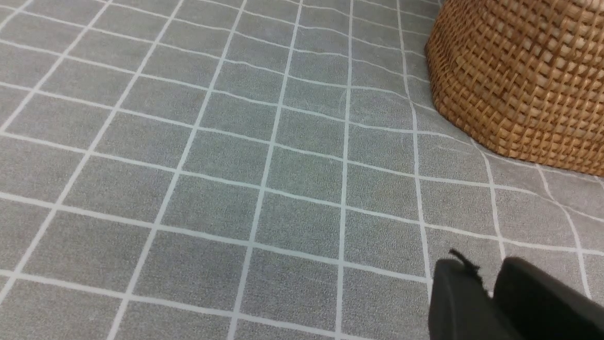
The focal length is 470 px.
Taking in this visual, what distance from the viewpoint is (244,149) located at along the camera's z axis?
30.9 cm

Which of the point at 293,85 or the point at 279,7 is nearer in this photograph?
the point at 293,85

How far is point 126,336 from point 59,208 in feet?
0.273

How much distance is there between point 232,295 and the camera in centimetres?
23.4

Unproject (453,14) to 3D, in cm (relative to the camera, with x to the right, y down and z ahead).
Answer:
(12.4, -12.8, 38.8)

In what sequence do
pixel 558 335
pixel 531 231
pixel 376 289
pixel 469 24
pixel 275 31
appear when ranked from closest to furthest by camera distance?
1. pixel 558 335
2. pixel 376 289
3. pixel 531 231
4. pixel 469 24
5. pixel 275 31

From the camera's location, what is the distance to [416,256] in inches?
10.80

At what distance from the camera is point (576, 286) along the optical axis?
0.909 ft

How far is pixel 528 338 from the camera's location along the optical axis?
9.9 cm

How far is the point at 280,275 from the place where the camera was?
0.248 m

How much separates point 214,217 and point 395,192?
0.390 feet

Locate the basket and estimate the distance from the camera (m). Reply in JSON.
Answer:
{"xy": [530, 70], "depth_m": 0.313}

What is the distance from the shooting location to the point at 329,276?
0.253 metres

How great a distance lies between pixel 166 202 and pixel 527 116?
0.815ft

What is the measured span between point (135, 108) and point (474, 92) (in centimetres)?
24.1

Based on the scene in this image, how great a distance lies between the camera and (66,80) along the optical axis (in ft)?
1.048

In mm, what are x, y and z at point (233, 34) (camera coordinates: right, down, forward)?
(-60, -118, 406)

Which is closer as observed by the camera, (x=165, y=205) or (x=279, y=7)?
(x=165, y=205)
